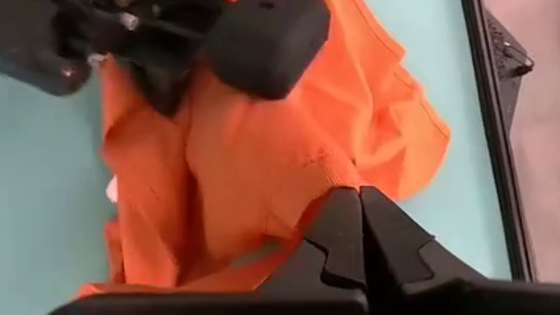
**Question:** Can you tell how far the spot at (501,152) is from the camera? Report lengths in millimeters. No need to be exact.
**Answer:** 484 millimetres.

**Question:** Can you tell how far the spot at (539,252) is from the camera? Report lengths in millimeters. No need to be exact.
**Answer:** 2034 millimetres.

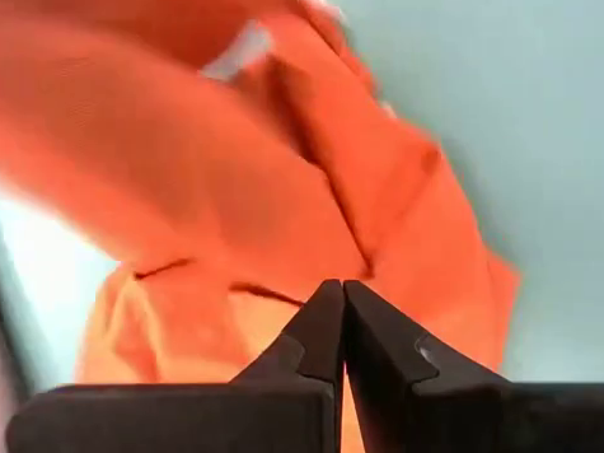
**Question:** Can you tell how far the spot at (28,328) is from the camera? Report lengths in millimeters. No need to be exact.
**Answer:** 381 millimetres.

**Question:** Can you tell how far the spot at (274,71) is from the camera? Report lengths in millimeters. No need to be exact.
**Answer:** 227 millimetres.

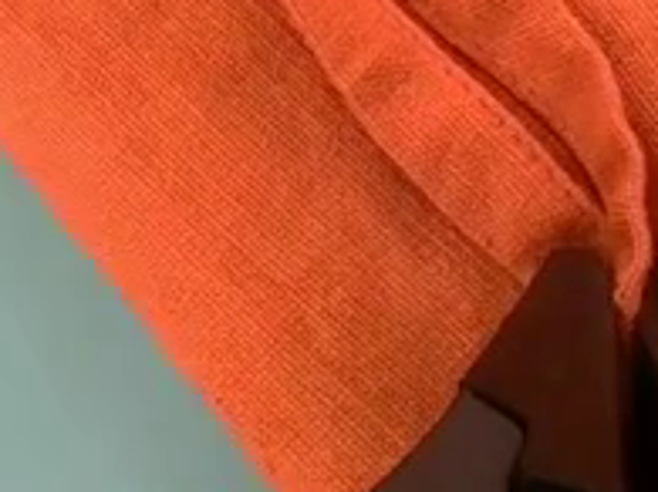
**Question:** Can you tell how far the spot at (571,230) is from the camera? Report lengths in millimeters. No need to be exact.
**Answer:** 108 millimetres.

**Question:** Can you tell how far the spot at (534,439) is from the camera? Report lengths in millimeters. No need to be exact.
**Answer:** 69 millimetres.

